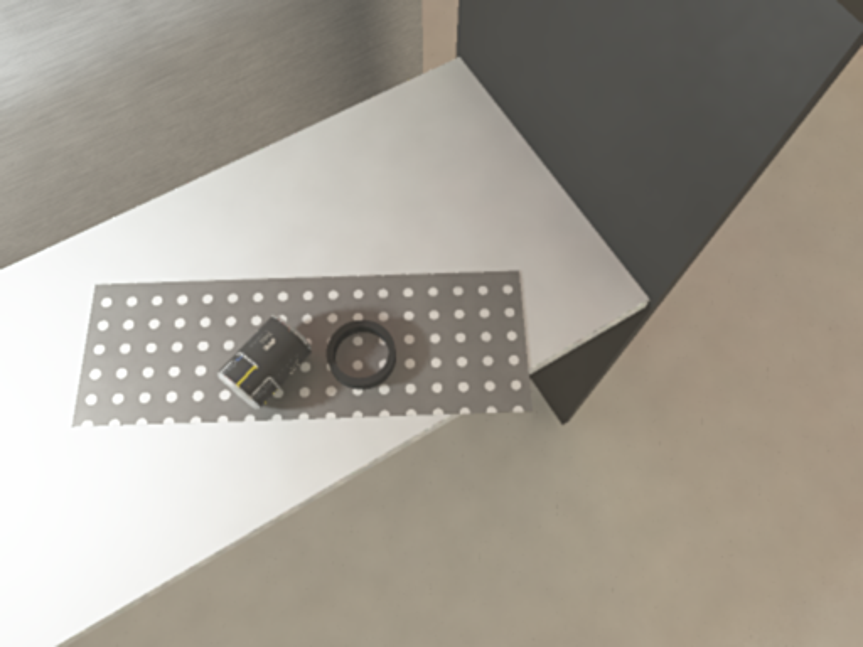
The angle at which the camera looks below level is 68°.
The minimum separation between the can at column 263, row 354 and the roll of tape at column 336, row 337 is 2.0 cm.
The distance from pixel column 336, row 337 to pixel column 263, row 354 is 10.8 cm.
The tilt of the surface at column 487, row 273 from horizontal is 4°.
